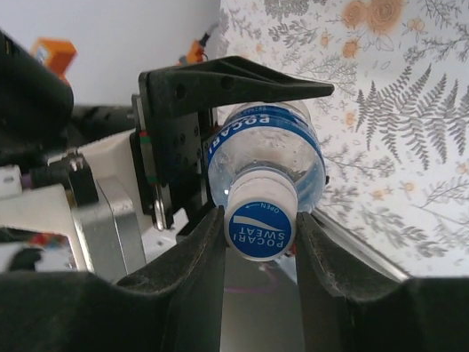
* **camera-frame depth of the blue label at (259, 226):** 13 cm
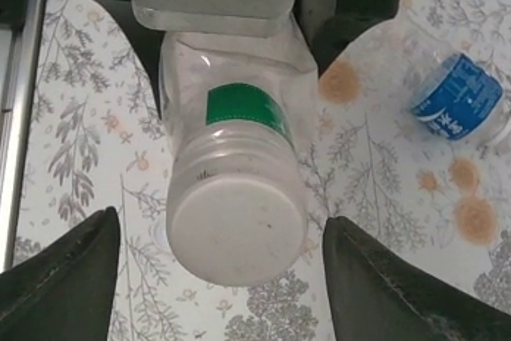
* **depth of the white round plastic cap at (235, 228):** 16 cm
